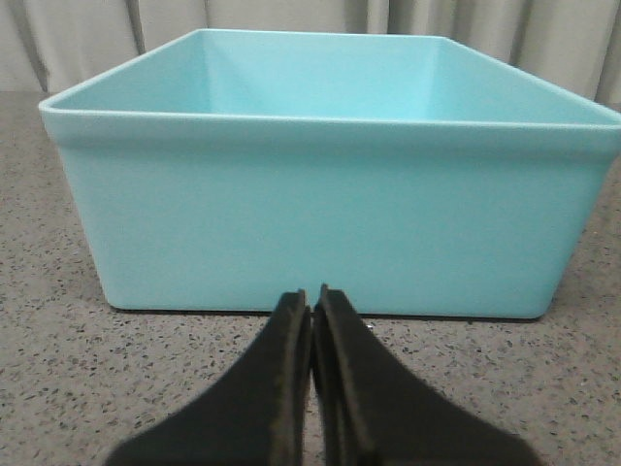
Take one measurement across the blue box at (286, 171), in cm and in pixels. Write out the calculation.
Actual size ≈ 21.9 cm
Opposite edges: (64, 166), (602, 179)
Size in the image = √((602 − 64)² + (179 − 166)²) = 538 px
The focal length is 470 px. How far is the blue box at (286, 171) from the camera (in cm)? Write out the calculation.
Depth = focal length × actual size ÷ size in the image = 470 × 21.9 ÷ 538 = 19.1 cm
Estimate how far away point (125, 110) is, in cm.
25.1
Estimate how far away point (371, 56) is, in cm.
46.3
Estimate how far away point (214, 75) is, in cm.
46.7
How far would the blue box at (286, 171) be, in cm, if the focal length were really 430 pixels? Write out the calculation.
Depth = focal length × actual size ÷ size in the image = 430 × 21.9 ÷ 538 = 17.5 cm
